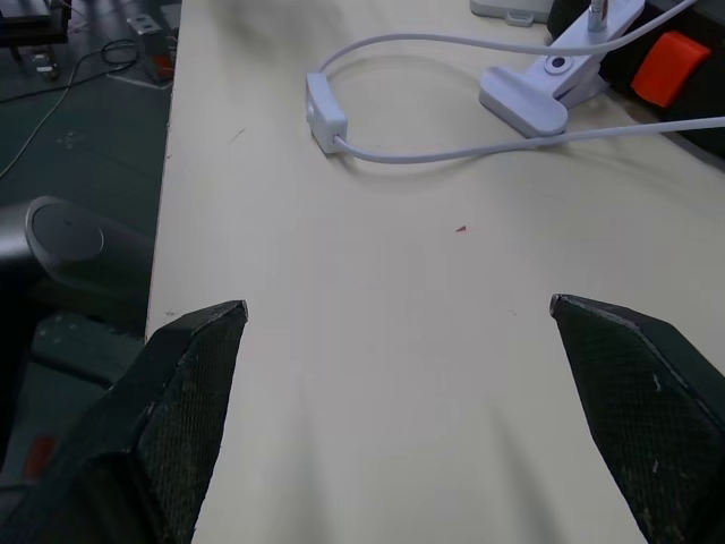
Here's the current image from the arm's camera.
How far away from the viewer does point column 485, row 495 sit (mm)? 171
From the camera's point of view, is point column 339, row 351 or point column 172, row 220 farther away? point column 172, row 220
What's the distance to point column 496, row 432 from the camera position (mm)? 185
What depth does the camera see point column 331, row 49 at (mm)? 355
what is distance of point column 494, row 407 to the camera
Give it in mm. 191
I want to know how far point column 229, row 230 is from the camera. Give it in mm. 245
Taking depth into account, what's the distance between point column 229, row 230 and point column 331, row 49 (mm)? 197
